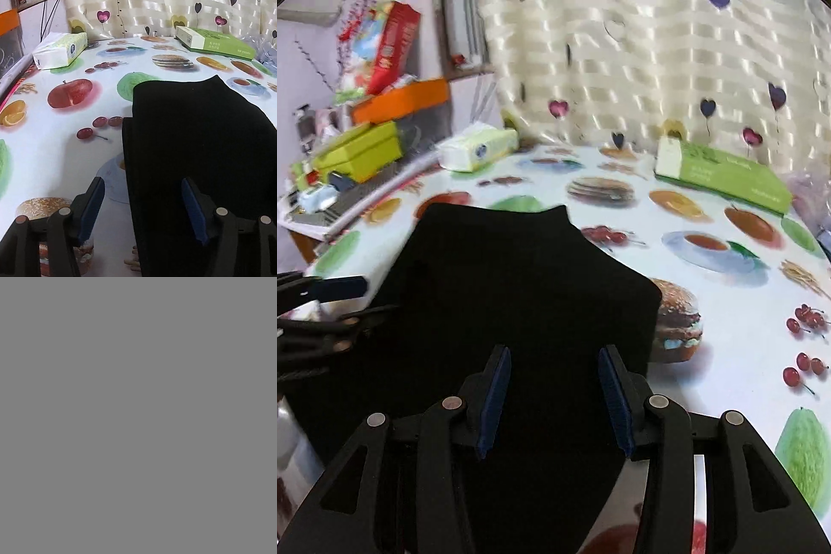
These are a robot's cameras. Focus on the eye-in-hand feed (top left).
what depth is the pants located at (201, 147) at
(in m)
0.143 meters.
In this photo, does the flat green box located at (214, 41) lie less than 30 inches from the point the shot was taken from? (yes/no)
Yes.
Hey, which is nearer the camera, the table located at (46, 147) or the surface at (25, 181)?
The surface at (25, 181).
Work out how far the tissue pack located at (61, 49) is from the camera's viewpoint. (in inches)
10.8 inches.
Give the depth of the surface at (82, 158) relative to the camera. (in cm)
16.5 centimeters.
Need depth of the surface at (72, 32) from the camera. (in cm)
37.0 centimeters.
